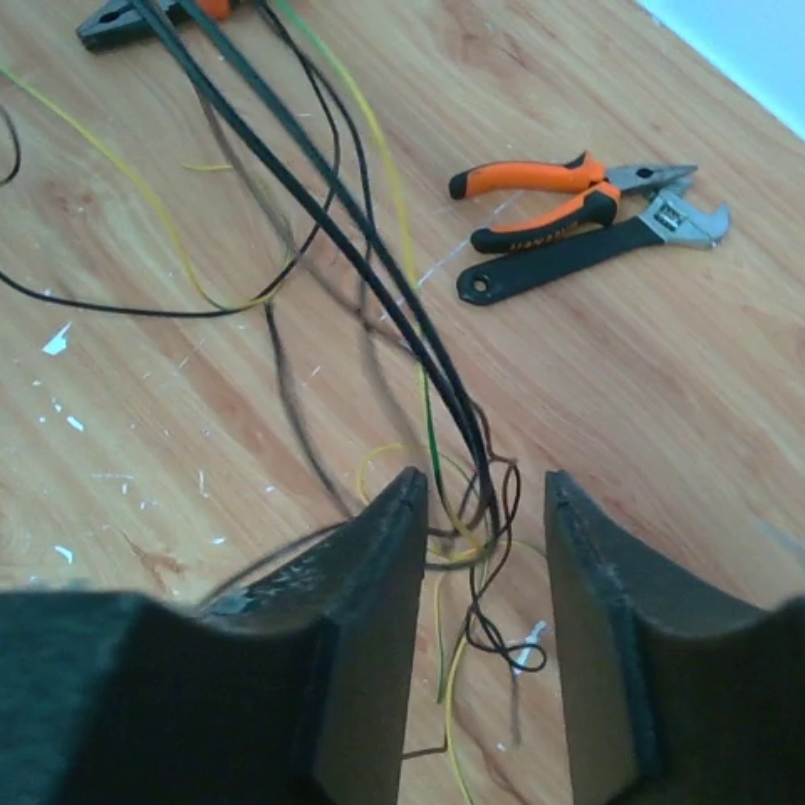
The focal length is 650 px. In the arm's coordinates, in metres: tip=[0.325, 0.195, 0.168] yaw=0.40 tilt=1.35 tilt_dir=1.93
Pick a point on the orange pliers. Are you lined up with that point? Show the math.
Orange pliers: at (601, 185)
Spot straight below the gripper: (396, 602)
Offset right in the image ≈ 0.101 m
Offset up in the image ≈ 0.239 m
Image right, in the arm's axes = (cos(yaw), sin(yaw)) = (cos(0.40), sin(0.40)) = (0.921, 0.389)
Image up, in the arm's axes = (-sin(yaw), cos(yaw)) = (-0.389, 0.921)
Move = offset right × image right + offset up × image up = 0.101 × (0.921, 0.389) + 0.239 × (-0.389, 0.921) = (0.000, 0.259) m
Goal = tip + move = (0.325, 0.195) + (0.000, 0.259) = (0.325, 0.454) m
Distance to move = √(0.000² + 0.259²) = 0.259 m
Lined up (within 0.02 m)? 0.259 ≥ 0.02, so no
